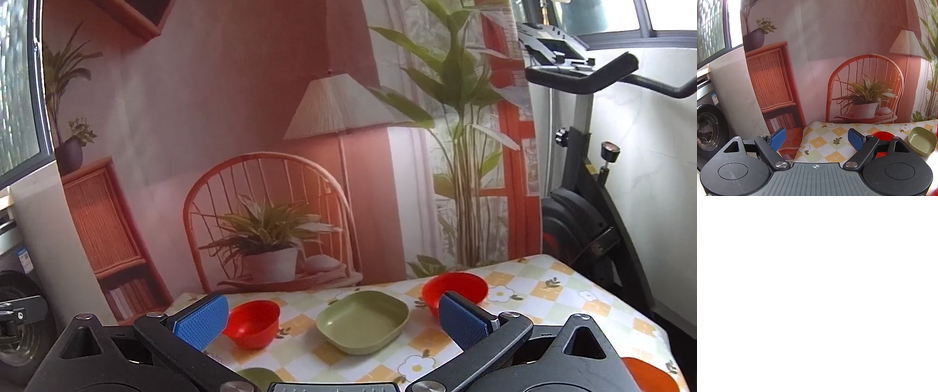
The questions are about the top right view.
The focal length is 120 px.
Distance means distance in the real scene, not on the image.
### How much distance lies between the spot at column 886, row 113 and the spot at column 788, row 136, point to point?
575 mm

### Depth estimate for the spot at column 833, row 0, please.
345 mm

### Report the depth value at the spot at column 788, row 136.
646 mm

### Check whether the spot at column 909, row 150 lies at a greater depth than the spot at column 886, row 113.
No

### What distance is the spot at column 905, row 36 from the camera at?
378 mm

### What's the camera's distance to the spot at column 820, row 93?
537 mm

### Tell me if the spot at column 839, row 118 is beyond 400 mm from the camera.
Yes

